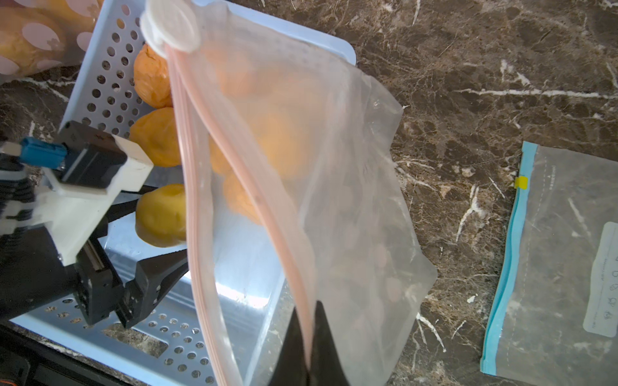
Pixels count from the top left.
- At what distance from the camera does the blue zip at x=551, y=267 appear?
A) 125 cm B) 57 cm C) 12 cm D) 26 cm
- D) 26 cm
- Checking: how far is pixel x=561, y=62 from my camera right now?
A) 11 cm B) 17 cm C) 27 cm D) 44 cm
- C) 27 cm
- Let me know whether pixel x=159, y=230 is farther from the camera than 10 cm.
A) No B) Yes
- B) Yes
